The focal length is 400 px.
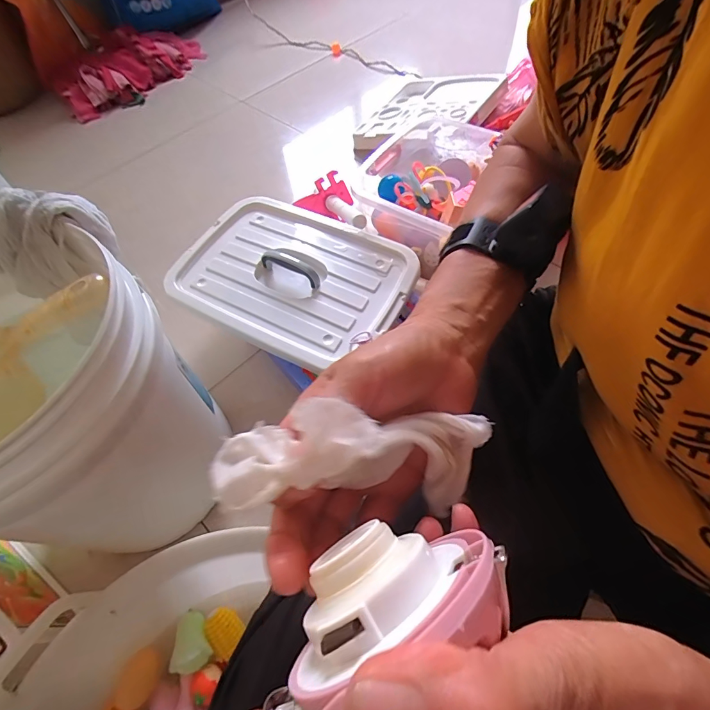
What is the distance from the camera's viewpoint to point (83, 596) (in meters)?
0.410

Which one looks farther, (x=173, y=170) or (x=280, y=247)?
(x=173, y=170)

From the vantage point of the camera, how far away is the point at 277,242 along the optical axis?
723 mm

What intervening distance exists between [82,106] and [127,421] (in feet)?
4.068

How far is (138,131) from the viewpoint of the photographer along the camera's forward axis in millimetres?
1066

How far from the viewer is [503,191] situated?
299mm

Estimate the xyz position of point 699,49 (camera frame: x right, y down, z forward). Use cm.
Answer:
(12.5, -11.1, 14.5)

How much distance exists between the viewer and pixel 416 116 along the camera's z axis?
0.988m

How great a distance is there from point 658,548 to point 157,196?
1.162m

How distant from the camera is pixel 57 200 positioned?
39.7 cm

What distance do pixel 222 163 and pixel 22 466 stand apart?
3.273 feet

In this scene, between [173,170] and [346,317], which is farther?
[173,170]

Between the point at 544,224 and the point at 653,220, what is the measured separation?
6.9cm

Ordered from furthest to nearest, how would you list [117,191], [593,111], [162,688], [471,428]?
[117,191]
[162,688]
[593,111]
[471,428]

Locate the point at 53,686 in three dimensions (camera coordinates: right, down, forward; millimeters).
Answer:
(-305, 336, 404)

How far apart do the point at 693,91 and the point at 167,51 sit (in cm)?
149.0

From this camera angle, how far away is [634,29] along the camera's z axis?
173 mm

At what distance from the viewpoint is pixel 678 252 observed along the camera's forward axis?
0.158 meters

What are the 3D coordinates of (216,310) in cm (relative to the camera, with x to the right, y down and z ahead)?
(-22.9, -7.3, 65.8)

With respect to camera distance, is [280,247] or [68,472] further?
[280,247]

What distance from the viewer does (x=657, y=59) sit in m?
0.168

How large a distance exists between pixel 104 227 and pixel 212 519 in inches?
16.85

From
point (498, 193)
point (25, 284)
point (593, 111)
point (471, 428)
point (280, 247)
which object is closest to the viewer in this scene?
point (471, 428)
